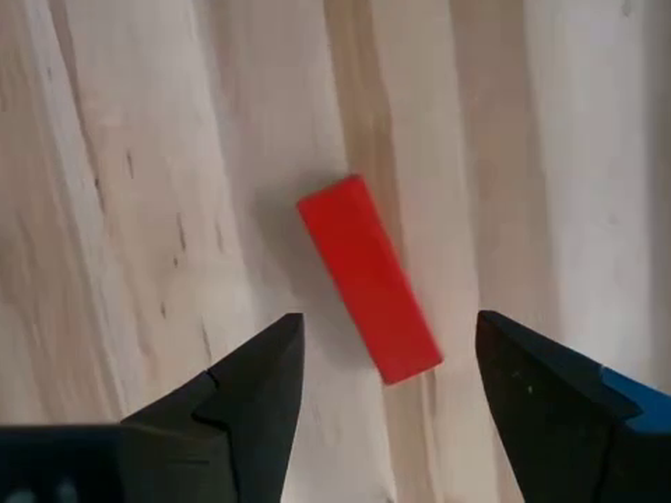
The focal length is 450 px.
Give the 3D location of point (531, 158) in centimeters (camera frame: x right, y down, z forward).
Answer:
(7.7, -3.6, 17.4)

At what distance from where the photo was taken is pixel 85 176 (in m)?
0.17

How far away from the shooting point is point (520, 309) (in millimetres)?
184

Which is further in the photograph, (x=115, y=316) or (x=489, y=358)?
(x=115, y=316)

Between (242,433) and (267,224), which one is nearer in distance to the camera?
(242,433)

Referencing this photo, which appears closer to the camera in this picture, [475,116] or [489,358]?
[489,358]

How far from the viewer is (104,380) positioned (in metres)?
0.18

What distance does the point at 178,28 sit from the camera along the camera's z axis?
0.17 metres

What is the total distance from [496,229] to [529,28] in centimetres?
7.6

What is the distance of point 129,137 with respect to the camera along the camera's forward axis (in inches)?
6.71

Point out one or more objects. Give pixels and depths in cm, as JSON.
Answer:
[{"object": "lone red block", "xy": [369, 280], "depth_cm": 16.4}]

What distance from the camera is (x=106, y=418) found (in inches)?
7.18

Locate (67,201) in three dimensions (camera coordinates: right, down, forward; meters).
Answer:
(-0.100, -0.019, 0.173)

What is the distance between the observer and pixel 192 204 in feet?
0.57

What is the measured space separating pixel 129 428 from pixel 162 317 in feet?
0.50

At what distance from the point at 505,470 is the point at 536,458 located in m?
0.14

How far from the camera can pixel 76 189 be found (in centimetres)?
17.3

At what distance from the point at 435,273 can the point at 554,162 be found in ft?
0.21
